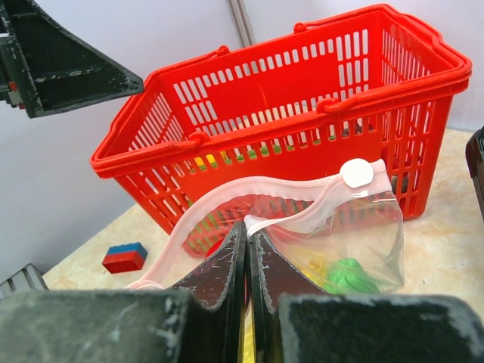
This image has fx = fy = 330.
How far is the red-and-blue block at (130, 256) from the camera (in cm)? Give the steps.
Physical size: about 7.6 cm
Endpoints: (102, 261), (146, 254)
Size in the image = sqrt((146 - 102)^2 + (261 - 254)^2) = 45 px
Distance = focal length * physical size / size in the image = 330 * 7.6 / 45 = 55.7 cm
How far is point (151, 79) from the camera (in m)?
0.600
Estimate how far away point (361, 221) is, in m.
0.163
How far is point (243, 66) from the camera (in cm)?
61.4
